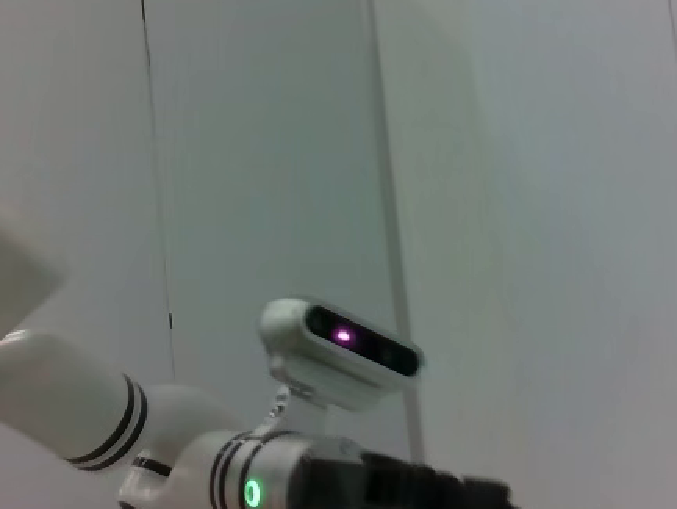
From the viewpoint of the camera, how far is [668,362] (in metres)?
0.761

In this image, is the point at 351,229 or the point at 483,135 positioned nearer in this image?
the point at 483,135

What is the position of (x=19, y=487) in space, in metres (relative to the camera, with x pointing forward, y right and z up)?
(1.281, -0.421, -0.308)

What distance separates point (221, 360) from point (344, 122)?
1.230 ft

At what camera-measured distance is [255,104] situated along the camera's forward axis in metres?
1.327

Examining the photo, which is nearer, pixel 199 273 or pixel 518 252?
pixel 518 252

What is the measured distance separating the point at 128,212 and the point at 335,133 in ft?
1.002

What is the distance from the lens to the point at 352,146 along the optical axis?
1.338 metres

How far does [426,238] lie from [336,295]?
0.171 m

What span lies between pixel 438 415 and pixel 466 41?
19.14 inches

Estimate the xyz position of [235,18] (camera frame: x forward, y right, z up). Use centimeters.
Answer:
(132.9, -14.5, 33.2)

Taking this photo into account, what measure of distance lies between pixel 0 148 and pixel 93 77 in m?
0.154

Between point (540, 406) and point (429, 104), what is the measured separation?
1.333 feet

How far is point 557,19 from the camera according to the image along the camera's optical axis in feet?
2.835

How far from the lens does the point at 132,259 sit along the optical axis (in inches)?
51.17

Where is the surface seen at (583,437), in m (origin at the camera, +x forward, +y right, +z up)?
(0.896, 0.232, -0.173)

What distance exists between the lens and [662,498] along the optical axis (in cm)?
78.7

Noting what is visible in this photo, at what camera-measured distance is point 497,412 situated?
3.508ft

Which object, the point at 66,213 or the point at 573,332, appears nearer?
the point at 573,332

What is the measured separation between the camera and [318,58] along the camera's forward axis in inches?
52.71

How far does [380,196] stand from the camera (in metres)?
1.337
